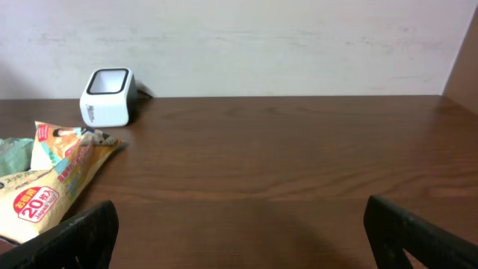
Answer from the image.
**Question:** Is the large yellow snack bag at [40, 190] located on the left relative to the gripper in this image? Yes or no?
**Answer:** Yes

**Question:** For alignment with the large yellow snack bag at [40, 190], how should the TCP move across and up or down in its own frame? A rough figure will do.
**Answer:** The gripper should go 22 cm left and 10 cm down.

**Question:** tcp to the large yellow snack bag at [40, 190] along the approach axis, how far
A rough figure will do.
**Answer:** Still 14 cm.

